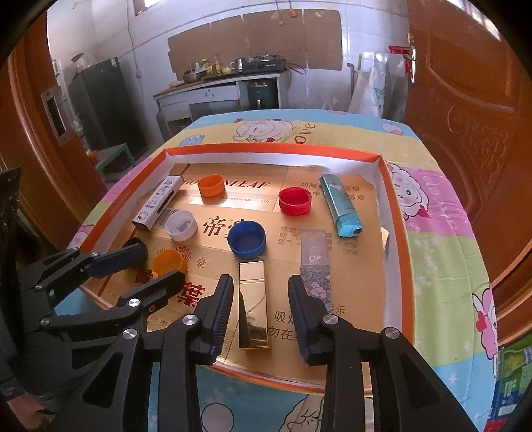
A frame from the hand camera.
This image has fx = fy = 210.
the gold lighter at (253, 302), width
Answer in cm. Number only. 1.8
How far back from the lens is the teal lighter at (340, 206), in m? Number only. 0.169
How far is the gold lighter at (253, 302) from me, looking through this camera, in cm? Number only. 12.8
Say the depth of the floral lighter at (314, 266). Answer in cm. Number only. 13.1
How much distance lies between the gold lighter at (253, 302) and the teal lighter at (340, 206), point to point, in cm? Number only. 10.8
